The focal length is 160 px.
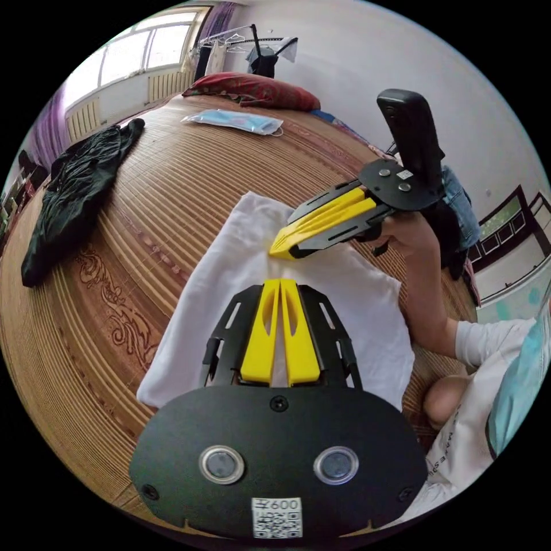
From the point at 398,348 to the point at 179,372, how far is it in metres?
0.33

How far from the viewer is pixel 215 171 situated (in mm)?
268

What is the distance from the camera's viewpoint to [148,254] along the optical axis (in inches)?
7.08

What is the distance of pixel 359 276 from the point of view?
0.775ft

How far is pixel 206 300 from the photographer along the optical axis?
0.554 ft

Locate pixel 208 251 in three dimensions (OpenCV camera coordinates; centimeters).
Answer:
(-8.8, -3.6, 19.0)

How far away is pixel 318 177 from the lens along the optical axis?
345 mm

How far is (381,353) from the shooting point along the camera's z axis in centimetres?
21.2

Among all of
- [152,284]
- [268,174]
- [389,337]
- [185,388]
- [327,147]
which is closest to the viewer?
[185,388]

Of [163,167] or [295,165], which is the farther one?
[295,165]

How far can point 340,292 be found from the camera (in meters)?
0.22

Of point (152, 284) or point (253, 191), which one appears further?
point (253, 191)

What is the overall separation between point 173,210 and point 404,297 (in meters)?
0.45

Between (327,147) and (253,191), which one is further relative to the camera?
(327,147)

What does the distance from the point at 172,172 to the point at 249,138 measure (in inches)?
9.90

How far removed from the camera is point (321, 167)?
0.37 metres

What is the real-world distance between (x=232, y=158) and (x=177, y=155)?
0.14 metres

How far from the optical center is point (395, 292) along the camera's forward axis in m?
0.25

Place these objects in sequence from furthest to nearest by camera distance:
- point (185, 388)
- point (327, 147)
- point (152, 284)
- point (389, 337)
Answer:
point (327, 147), point (389, 337), point (152, 284), point (185, 388)

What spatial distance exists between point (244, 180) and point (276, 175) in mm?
76

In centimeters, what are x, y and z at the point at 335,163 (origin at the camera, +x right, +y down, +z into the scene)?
(17.4, -35.7, 40.2)

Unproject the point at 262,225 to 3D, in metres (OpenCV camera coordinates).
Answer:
(-0.024, -0.078, 0.221)

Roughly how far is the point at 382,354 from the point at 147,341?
33.0cm
